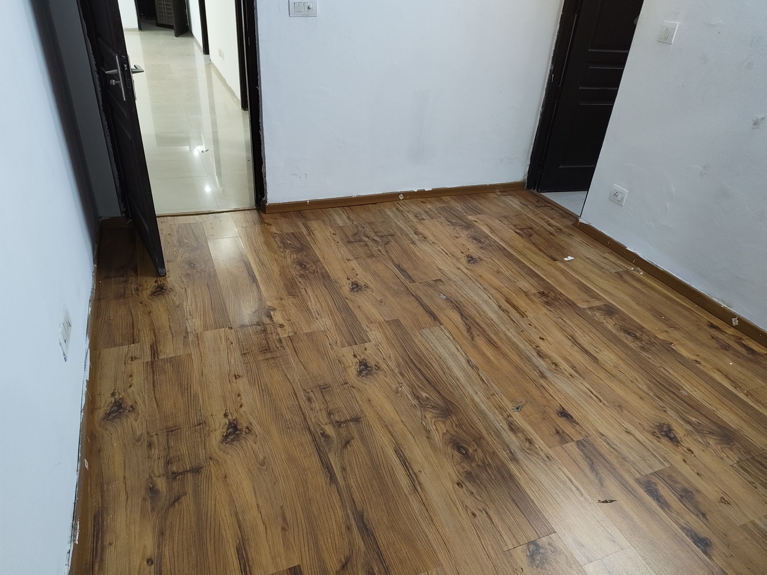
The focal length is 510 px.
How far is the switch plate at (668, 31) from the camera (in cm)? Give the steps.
Edge pixels: (672, 21), (664, 43)
Actual span ≈ 12.1 cm
Apparent span = √((672 − 664)² + (43 − 21)²) = 23 px
Distance from the camera = focal length × actual span / apparent span = 510 × 12.1 / 23 = 268.3 cm
